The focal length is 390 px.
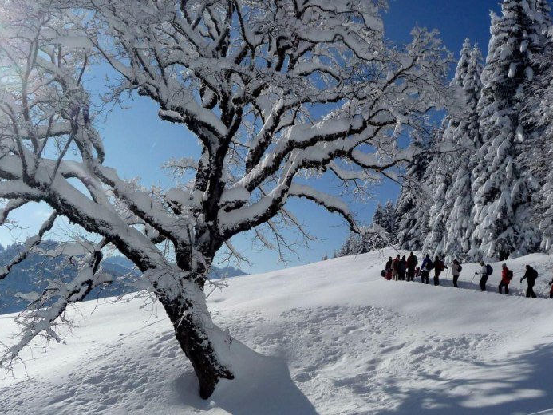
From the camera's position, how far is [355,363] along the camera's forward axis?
9.74 metres

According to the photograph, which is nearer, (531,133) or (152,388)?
(152,388)

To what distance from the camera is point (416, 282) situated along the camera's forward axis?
16.4 m

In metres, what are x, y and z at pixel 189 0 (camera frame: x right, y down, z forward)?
(-1.77, -4.24, 8.03)

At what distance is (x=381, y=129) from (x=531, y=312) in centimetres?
806

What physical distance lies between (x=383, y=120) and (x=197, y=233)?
4655mm

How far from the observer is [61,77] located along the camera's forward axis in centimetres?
719

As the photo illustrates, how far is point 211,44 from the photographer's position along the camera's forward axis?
7.96 metres

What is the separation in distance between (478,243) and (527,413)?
900 inches

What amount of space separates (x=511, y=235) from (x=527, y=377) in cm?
1925

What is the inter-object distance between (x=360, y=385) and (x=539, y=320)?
631 centimetres

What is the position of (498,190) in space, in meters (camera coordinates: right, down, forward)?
(14.20, -1.10, 24.11)

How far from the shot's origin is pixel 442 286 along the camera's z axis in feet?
51.3

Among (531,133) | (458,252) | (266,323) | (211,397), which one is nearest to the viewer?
(211,397)

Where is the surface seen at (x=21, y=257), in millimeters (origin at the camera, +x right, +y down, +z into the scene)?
(-4960, 972, 7807)

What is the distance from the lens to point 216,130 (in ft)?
26.7

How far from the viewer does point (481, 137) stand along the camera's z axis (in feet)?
90.5

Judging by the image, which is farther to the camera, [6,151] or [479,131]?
[479,131]

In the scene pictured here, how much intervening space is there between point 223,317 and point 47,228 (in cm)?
697

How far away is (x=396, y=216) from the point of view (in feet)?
173

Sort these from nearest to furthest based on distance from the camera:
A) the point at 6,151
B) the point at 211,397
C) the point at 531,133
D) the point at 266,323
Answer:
the point at 6,151 < the point at 211,397 < the point at 266,323 < the point at 531,133

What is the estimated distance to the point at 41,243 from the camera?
8.50 meters

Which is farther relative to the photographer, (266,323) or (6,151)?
(266,323)
